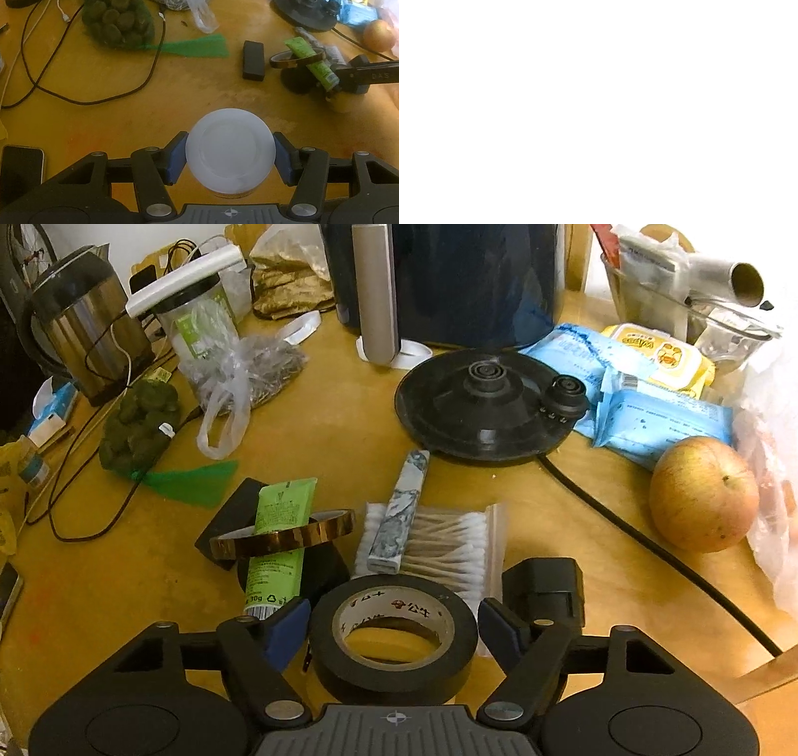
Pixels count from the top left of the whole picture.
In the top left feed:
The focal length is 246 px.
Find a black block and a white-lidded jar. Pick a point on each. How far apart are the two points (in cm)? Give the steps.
Black block: at (253, 59), depth ≈ 37.6 cm
White-lidded jar: at (229, 152), depth ≈ 12.9 cm
Difference in the image plane ≈ 8.0 cm
Depth difference = 37.6 − 12.9 = 24.7 cm
Total distance = √(difference in the image plane² + depth difference²) = √(8.0² + 24.7²) = 26.0 cm
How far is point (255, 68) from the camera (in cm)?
36.7
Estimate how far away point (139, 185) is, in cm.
7.2
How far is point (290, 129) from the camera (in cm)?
33.8
